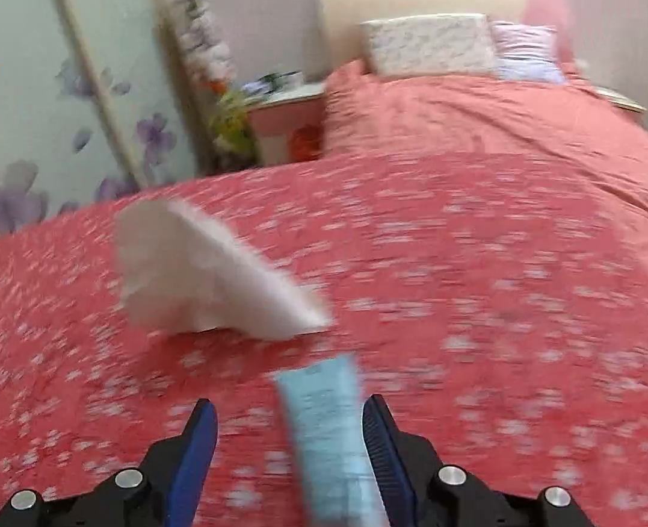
sensor-to-point column 106, row 404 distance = 179 millimeters
larger camera distance point column 172, row 522 or point column 67, row 489 = point column 67, row 489
point column 458, row 261 or point column 216, row 481 farther away = point column 458, row 261
viewer distance to point column 3, row 361 = 220 millimeters
point column 178, row 149 distance from lens = 1907 millimeters
